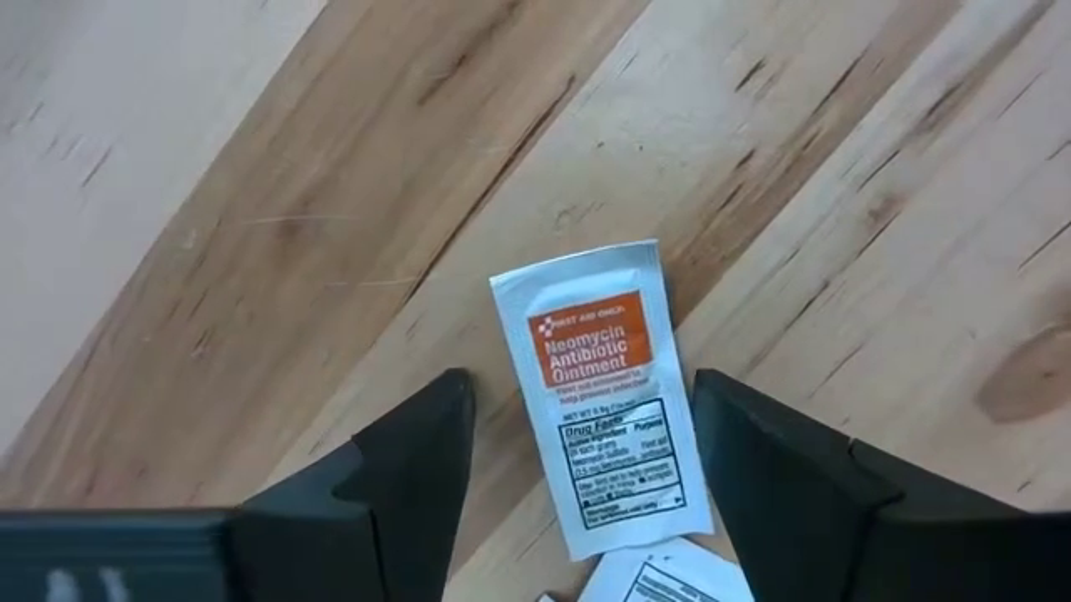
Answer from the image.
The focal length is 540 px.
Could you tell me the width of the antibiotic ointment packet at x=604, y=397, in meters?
About 0.026 meters.

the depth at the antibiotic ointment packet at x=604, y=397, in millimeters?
About 90 millimeters.

